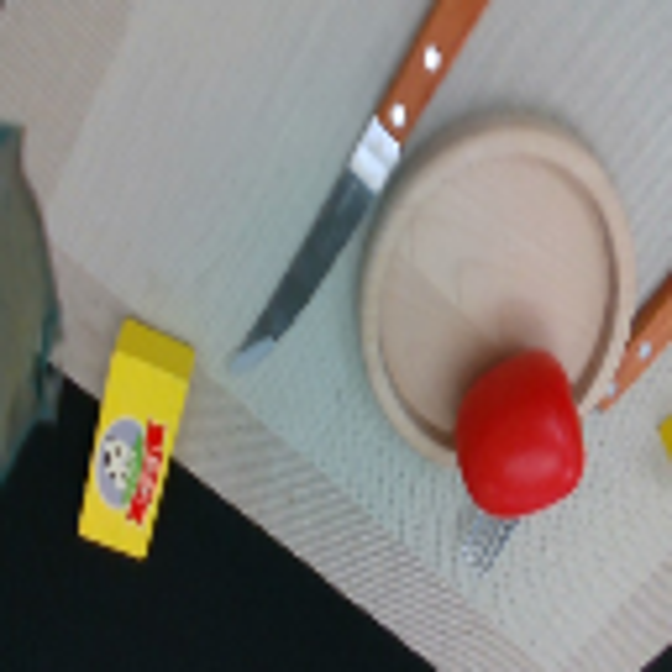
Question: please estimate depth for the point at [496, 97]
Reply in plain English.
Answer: I'd estimate 27.1 centimetres.

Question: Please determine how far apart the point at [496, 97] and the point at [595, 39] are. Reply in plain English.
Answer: It comes to 4.2 centimetres.

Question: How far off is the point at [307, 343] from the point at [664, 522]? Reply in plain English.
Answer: My estimate is 21.0 centimetres.

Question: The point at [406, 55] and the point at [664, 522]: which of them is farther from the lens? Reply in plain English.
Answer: That's the point at [664, 522].

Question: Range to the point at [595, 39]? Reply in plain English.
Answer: Depth: 26.3 centimetres.

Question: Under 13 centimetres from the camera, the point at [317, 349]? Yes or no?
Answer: no

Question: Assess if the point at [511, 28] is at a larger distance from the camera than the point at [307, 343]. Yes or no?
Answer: no

